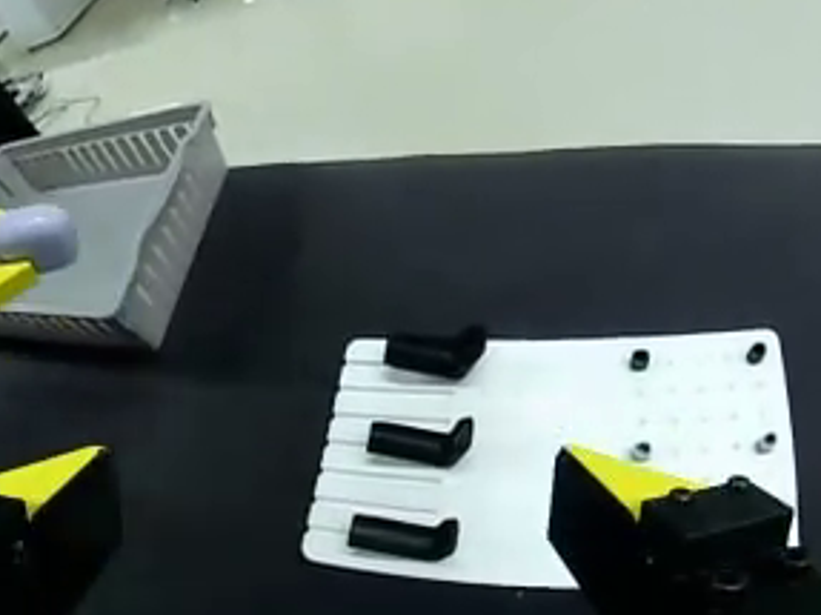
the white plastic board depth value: 12.3 in.
